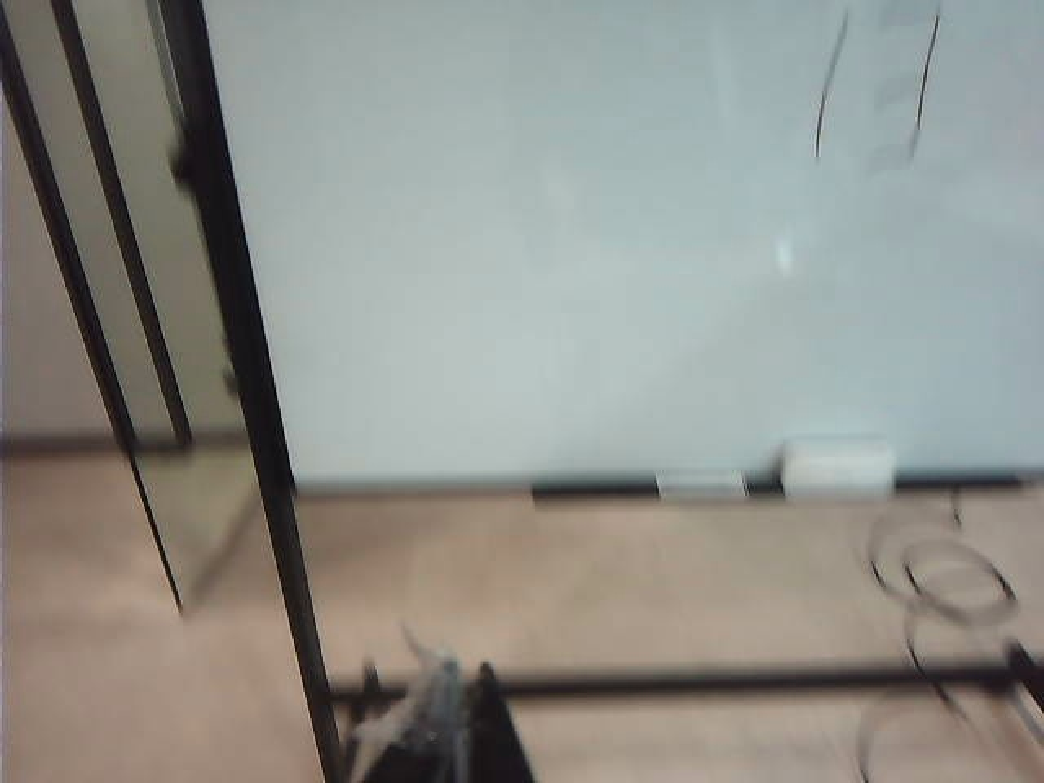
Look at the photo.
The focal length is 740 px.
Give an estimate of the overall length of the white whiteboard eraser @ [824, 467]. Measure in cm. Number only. 13.1
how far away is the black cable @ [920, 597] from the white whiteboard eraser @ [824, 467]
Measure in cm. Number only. 104.6
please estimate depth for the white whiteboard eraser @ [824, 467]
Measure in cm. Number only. 87.9
